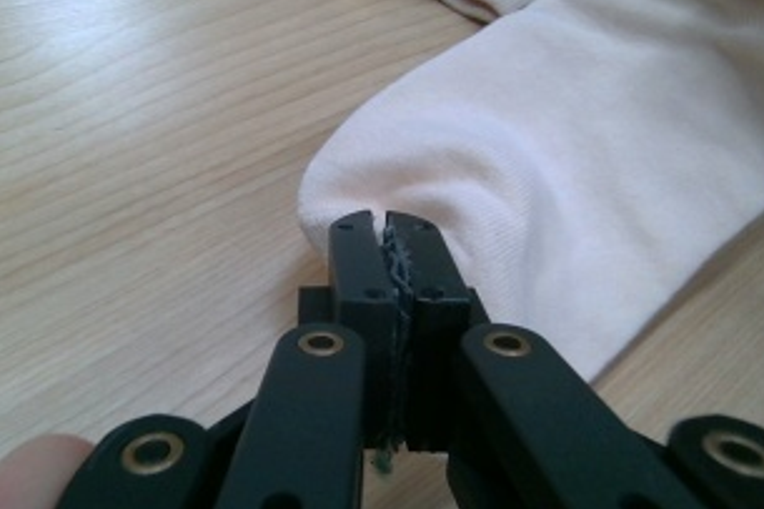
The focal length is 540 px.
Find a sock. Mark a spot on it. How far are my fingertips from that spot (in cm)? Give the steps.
Where the fingertips would meet: pixel (375, 282), depth ≈ 11.2 cm
Sock: pixel (604, 131), depth ≈ 16.5 cm
Forward = object depth - fingertip depth = 16.5 - 11.2 = 5.3 cm
Right of the fingertips ≈ 7.5 cm
Down from the fingertips ≈ -4.3 cm
Distance = √(forward² + right² + down²) = √(5.3² + 7.5² + (-4.3)²) = 10.1 cm
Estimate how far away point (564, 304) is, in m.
0.125
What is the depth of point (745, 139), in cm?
17.1
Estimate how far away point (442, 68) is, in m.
0.150
